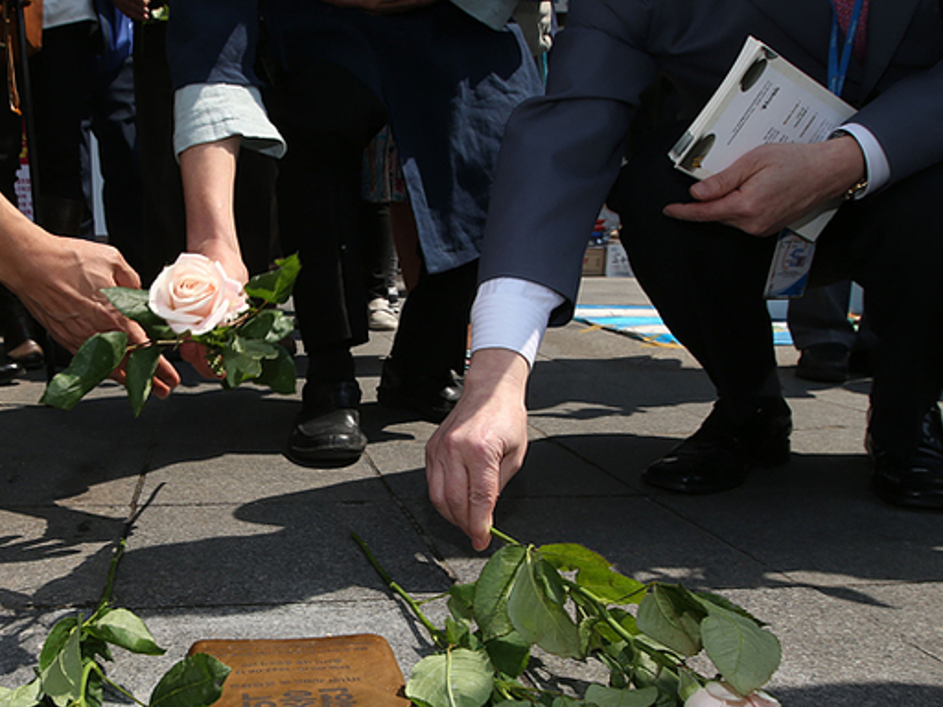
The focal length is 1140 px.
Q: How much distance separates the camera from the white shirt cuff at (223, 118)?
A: Roughly 1266 mm.
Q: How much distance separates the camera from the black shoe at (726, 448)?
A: Roughly 1520 mm.
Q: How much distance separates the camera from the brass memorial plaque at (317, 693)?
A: Roughly 902 mm.
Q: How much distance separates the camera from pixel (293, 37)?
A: Roughly 1628 mm.
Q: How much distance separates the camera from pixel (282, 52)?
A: Roughly 1614 mm.
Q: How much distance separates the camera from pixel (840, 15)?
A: Roughly 1335 mm.
